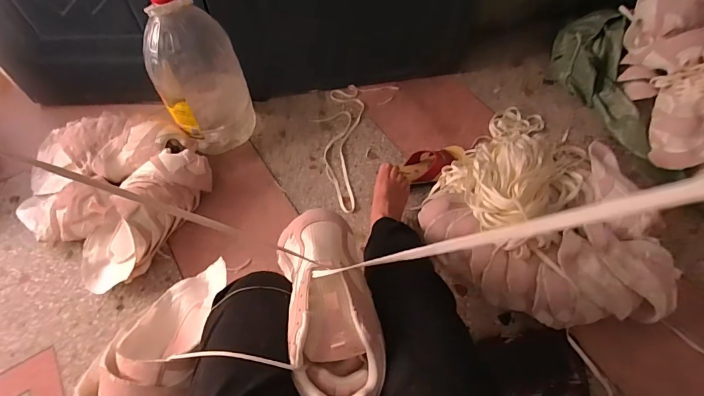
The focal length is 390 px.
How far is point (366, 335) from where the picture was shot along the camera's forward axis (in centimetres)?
42.6

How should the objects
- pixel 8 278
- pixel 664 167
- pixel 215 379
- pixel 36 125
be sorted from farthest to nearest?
pixel 36 125 > pixel 664 167 > pixel 8 278 > pixel 215 379

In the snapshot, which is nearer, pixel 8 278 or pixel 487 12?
pixel 8 278

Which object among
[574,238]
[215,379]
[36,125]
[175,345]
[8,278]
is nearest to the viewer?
[215,379]

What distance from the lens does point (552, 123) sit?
112.0cm

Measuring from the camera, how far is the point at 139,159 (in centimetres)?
90.3

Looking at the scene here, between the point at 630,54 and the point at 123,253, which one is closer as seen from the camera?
the point at 123,253

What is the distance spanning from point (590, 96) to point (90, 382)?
4.271 ft

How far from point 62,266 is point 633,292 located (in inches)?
47.15

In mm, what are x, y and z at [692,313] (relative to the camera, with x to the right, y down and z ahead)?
(706, 243, 899)

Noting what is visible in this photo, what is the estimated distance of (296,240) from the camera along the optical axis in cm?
50.8

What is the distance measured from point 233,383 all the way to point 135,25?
2.899ft

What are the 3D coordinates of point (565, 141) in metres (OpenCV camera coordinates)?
(0.558, -0.149, 1.104)

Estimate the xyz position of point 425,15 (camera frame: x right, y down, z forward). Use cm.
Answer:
(18.7, -48.1, 106.2)

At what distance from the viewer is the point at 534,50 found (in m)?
1.247

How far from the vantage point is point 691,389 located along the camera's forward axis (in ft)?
2.851

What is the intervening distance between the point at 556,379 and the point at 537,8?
3.073 ft

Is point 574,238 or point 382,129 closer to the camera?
point 574,238

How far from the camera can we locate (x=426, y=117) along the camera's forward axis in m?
1.135

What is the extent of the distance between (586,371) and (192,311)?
2.442ft

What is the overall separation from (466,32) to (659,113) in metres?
0.495

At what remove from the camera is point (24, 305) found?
81.9 centimetres

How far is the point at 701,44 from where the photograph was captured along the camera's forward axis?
3.054 ft
